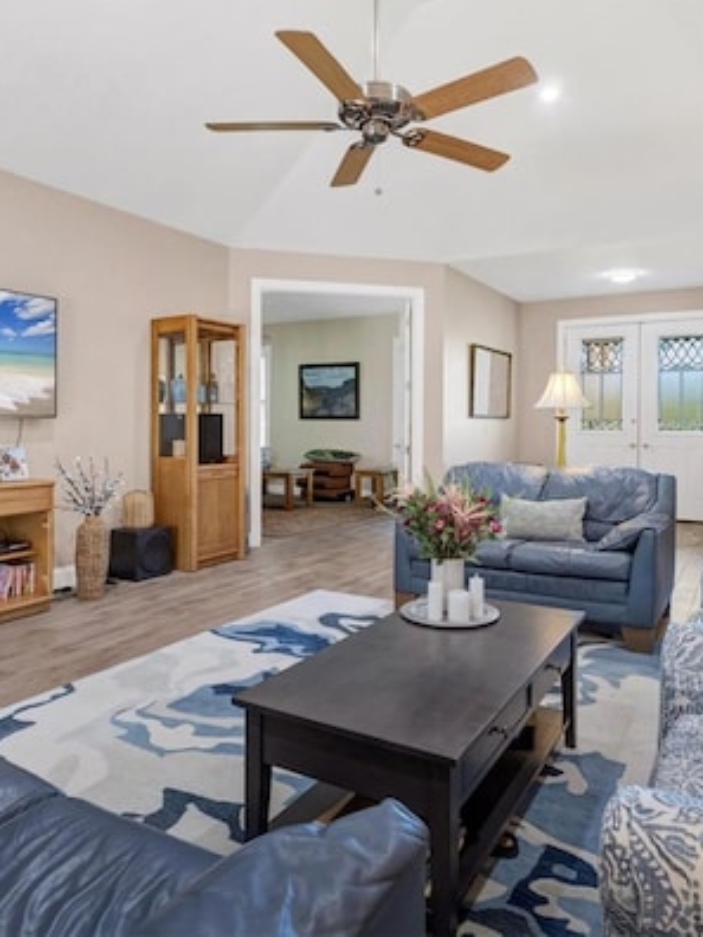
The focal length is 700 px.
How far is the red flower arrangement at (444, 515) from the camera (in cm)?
247.9
